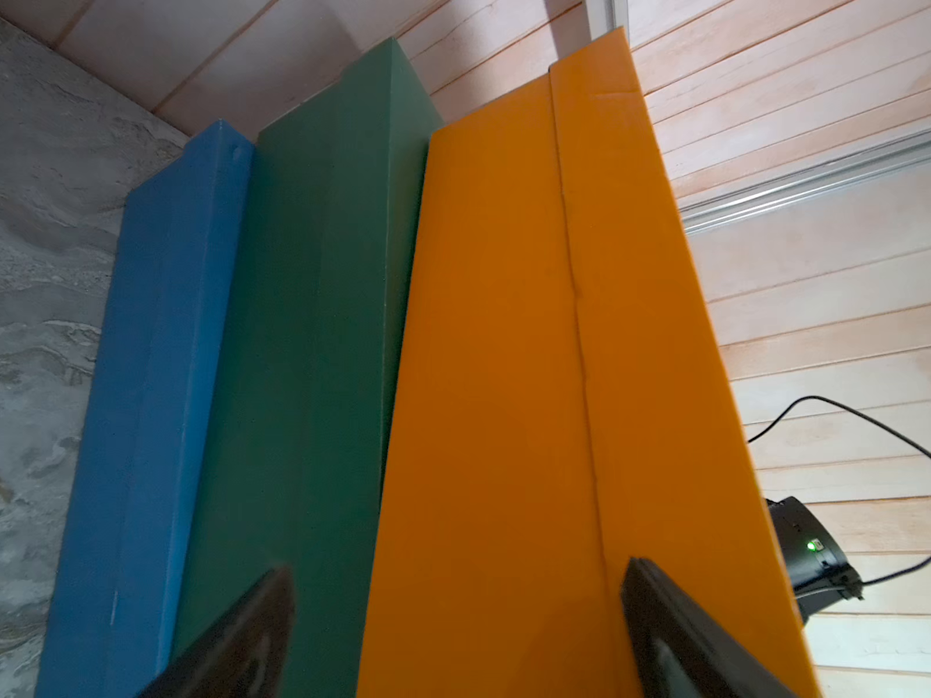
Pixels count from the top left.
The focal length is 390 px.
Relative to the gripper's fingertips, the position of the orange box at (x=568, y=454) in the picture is higher.
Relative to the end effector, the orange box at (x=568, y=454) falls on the right.
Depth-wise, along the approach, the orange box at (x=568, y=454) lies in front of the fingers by 1.2 in.
